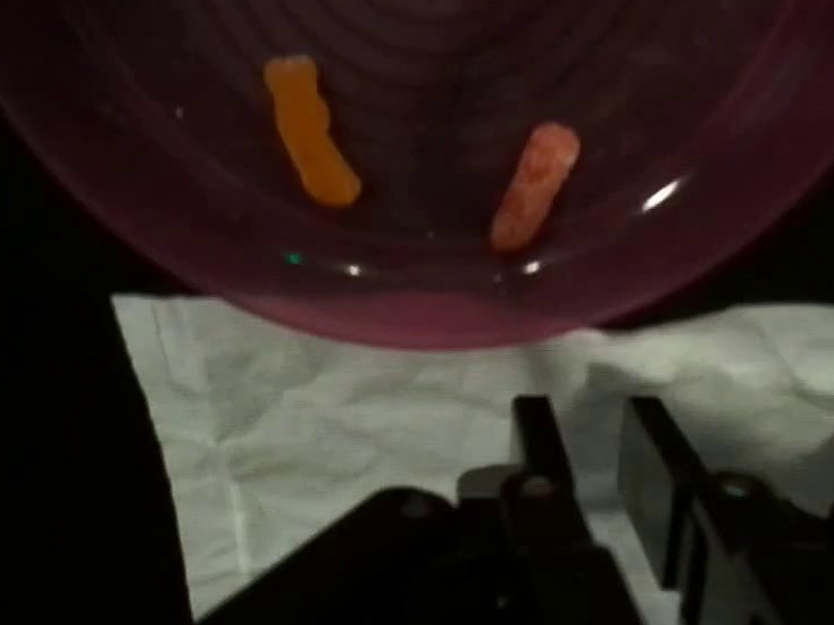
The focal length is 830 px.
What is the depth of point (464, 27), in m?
0.174
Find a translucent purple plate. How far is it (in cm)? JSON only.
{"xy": [716, 60], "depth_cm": 17.6}
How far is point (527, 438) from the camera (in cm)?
14.8
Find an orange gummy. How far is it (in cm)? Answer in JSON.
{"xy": [292, 72], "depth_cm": 17.7}
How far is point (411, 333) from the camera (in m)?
0.203
